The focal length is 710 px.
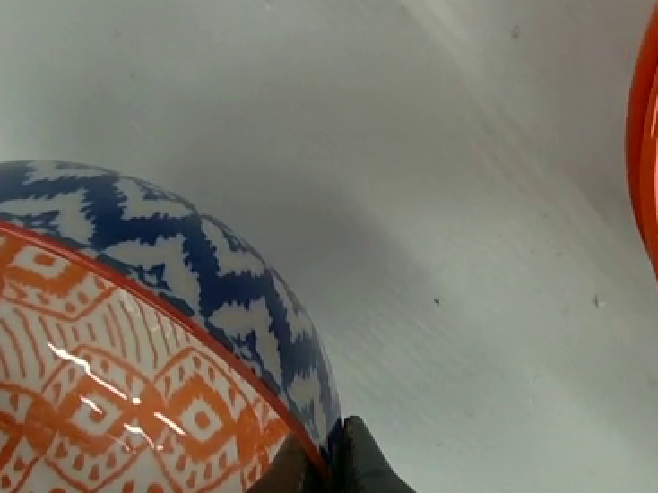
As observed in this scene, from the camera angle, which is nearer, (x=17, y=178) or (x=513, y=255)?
(x=17, y=178)

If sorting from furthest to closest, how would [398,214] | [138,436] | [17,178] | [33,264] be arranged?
[398,214]
[138,436]
[33,264]
[17,178]

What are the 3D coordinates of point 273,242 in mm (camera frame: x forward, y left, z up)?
(210, 16, 1)

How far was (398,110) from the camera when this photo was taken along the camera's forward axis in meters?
0.18

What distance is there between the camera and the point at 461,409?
0.722 feet

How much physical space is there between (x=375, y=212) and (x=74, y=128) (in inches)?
3.59

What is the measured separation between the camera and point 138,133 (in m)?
0.20

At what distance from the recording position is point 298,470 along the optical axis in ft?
0.35

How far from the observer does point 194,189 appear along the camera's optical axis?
0.685 feet

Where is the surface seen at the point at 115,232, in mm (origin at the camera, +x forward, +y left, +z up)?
(102, 30, 2)

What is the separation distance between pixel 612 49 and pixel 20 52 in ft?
0.51

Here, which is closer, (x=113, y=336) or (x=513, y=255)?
(x=113, y=336)

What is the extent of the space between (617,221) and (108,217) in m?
0.13

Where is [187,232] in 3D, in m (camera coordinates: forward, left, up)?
(0.109, 0.022, 0.002)

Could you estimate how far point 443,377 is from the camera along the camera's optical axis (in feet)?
0.71

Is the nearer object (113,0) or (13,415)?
(13,415)

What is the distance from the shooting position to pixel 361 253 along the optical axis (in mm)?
204

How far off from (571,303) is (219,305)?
4.84 inches

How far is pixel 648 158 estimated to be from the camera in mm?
104

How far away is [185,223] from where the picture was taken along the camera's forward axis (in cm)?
11.1

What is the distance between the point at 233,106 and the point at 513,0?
0.247 ft

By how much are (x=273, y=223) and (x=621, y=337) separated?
0.10 m

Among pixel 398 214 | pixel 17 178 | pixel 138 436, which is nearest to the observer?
pixel 17 178
